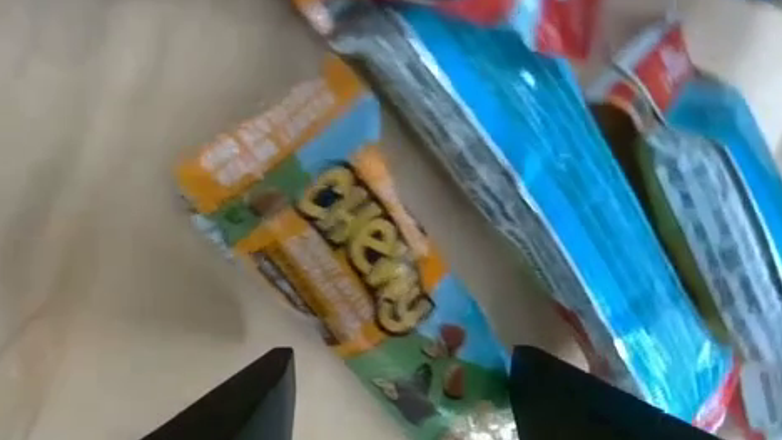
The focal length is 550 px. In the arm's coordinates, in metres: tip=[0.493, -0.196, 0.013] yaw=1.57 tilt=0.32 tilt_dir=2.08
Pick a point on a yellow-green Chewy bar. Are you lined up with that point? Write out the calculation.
Yellow-green Chewy bar: pixel (370, 306)
Spot straight below the gripper: (402, 366)
Offset right in the image ≈ -0.006 m
Offset up in the image ≈ 0.012 m
Image right, in the arm's axes = (cos(yaw), sin(yaw)) = (cos(1.57), sin(1.57)) = (0.001, 1.000)
Image up, in the arm's axes = (-sin(yaw), cos(yaw)) = (-1.000, 0.001)
Move = offset right × image right + offset up × image up = -0.006 × (0.001, 1.000) + 0.012 × (-1.000, 0.001) = (-0.012, -0.006) m
Target = tip + move = (0.493, -0.196) + (-0.012, -0.006) = (0.481, -0.202) m
Length of the move = √((-0.012)² + (-0.006)²) = 0.013 m
Lined up (within 0.02 m)? 0.013 < 0.02, so yes
